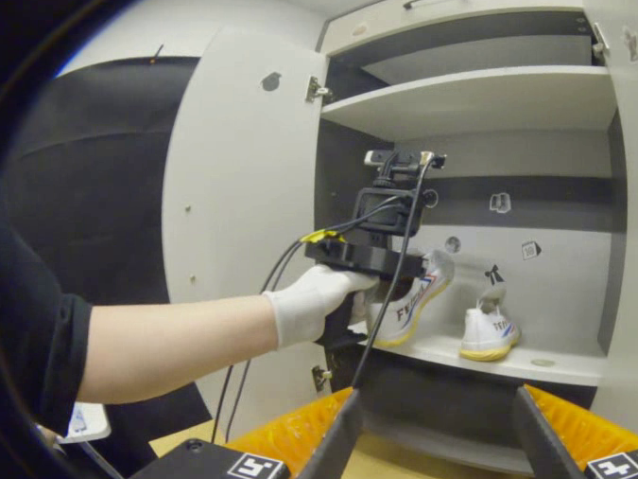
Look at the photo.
> What's the camera depth reading for the surface at (463, 224)?
About 585 mm.
> Checking: how far is the surface at (220, 254) from my camera right now?
About 405 mm.
> What's the distance to the surface at (530, 426) from the camera position?
About 80 mm.
> Please verify whether the lens is less than 600 mm from the surface at (212, 289).
Yes.
> distance from camera to the surface at (232, 103)?
About 397 mm.
> For this photo, is the surface at (603, 401) or the surface at (622, 184) closer to the camera?
The surface at (603, 401).
> How far is the surface at (212, 289) away from the surface at (463, 224)?
About 504 mm.
